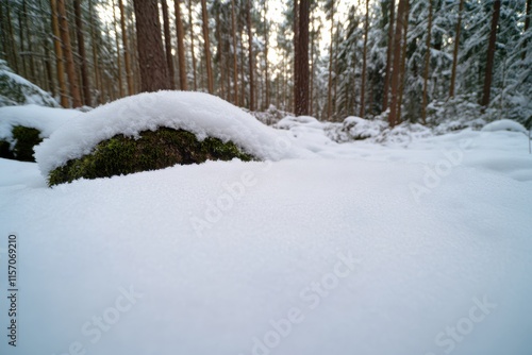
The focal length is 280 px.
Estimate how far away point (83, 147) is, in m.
0.928
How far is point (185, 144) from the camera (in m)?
1.013
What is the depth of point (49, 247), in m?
0.518
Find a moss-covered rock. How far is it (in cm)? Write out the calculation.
Pixel: (146, 155)
Opposite edges: (50, 172), (250, 155)
Span in pixels = √((250 - 50)² + (172 - 155)²) = 201 px
Real span ≈ 70.0 cm
Depth = focal length · real span / span in pixels = 280 · 70.0 / 201 = 97.5 cm
